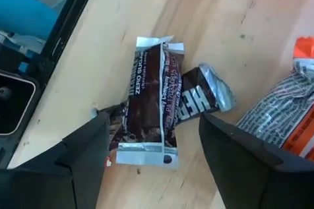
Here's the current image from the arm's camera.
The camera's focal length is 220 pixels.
Input: How deep is the dark brown bar at pixel (150, 101) relative to the fingertips, in the gripper's pointing direction in metres?
Output: 0.009 meters
Input: How far are the gripper fingertips from the orange-and-silver wrapper at pixel (307, 103) in metres?
Output: 0.067 meters
Input: Where does the dark brown bar at pixel (150, 101) sit laterally compared with the fingertips in metres?
Output: 0.005 meters left
Input: Looking through the gripper camera, what's the vertical distance between the gripper's aim line and the dark brown bar at pixel (150, 101) in metres?
Output: 0.010 meters up
